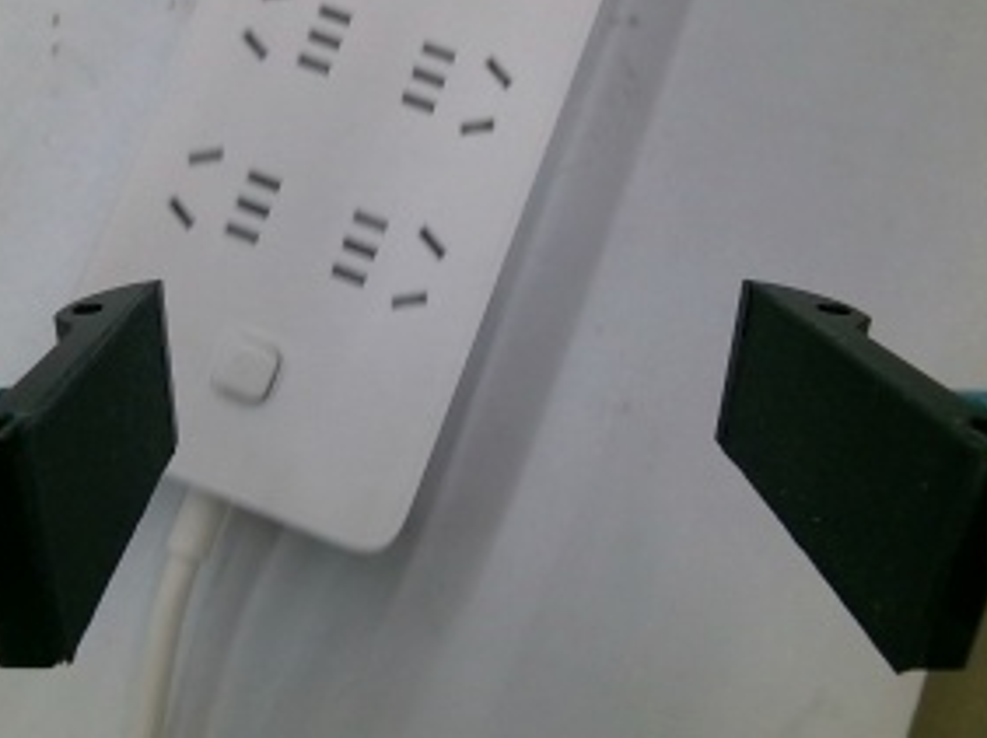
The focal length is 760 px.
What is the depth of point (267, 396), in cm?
16.3
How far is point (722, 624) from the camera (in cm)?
18.4
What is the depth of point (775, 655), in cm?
18.3
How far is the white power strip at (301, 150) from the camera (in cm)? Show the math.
Real size ≈ 8.2 cm
Edges: (168, 99), (511, 231)
Size in pixels = √((511 − 168)² + (231 − 99)²) = 368 px
Distance = focal length × real size ÷ size in pixels = 760 × 8.2 ÷ 368 = 16.9 cm
